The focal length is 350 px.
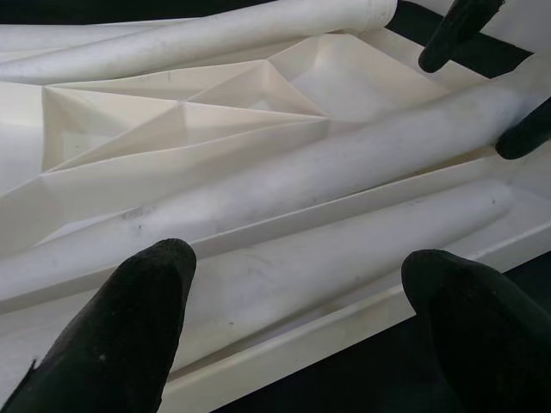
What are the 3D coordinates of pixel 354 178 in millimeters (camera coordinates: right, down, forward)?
(36, -13, 166)

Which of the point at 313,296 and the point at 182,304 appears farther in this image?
the point at 313,296

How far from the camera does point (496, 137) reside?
18.2 centimetres

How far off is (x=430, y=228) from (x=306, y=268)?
0.203 feet

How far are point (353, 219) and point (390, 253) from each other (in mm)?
21

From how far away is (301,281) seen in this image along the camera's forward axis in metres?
0.128

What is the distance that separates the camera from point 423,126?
17.2 cm

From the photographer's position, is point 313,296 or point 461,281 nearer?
point 461,281

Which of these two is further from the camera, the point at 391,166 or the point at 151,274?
the point at 391,166

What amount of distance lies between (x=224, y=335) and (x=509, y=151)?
0.526 feet

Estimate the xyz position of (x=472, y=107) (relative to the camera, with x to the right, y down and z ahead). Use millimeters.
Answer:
(98, -50, 176)

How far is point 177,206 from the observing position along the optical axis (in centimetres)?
15.0

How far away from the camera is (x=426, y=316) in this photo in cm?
8.8

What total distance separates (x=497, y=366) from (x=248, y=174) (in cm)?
12.0

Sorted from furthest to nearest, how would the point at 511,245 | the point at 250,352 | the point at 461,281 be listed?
the point at 511,245
the point at 250,352
the point at 461,281

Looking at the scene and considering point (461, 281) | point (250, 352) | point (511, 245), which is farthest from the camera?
point (511, 245)

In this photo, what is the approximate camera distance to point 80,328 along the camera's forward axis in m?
0.061

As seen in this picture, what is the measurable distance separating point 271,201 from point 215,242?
32 millimetres

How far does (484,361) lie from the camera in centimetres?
6.8

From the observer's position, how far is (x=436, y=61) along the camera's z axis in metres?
0.201

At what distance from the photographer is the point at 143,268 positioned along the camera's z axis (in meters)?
0.078

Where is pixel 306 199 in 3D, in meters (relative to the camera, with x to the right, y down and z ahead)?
(0.013, -0.003, 0.159)

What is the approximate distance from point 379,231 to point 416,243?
1.7 cm
